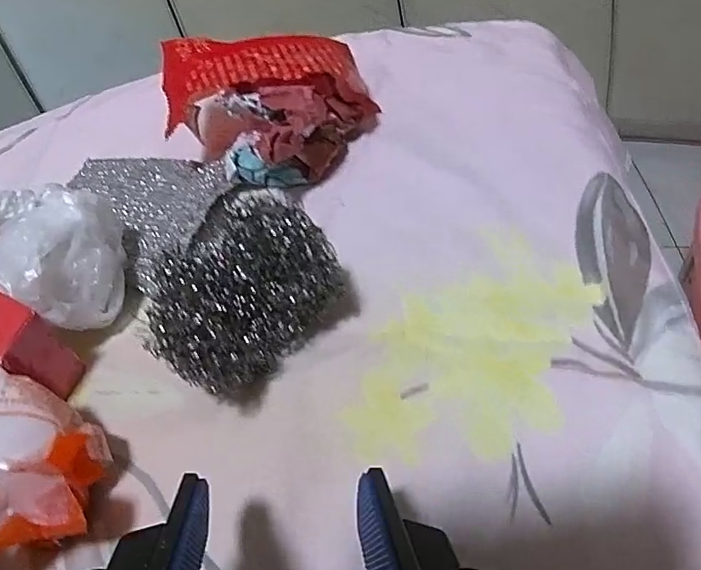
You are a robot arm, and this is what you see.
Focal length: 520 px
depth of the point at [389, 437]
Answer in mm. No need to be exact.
154mm.
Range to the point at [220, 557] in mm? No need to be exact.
134mm.
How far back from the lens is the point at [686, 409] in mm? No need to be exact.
134mm.
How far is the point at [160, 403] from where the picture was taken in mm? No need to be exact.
176mm.
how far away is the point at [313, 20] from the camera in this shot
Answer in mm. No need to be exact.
861mm.
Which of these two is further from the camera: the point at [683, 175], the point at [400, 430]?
The point at [683, 175].
